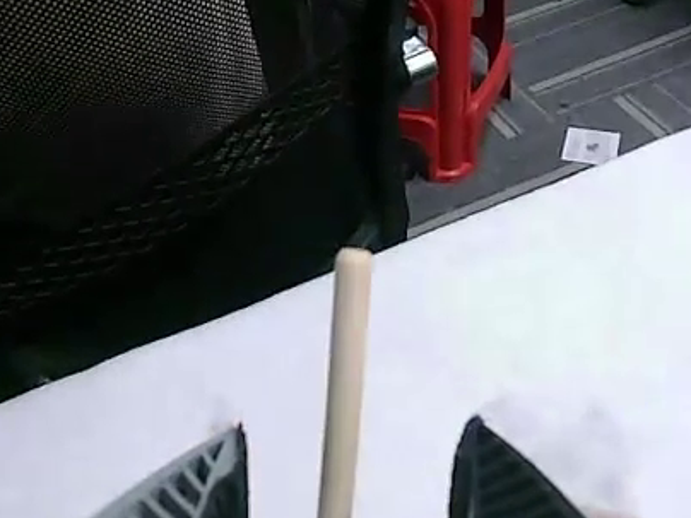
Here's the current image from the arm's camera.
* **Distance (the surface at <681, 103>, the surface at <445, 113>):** 0.48 metres.
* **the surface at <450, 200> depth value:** 1.37 metres.
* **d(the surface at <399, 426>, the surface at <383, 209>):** 0.40 metres.
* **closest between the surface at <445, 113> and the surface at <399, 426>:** The surface at <399, 426>.
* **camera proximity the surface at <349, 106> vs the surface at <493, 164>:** The surface at <349, 106>.
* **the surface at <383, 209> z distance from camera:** 0.71 metres.
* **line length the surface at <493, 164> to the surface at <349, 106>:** 0.84 metres.
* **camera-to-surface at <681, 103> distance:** 1.48 metres.
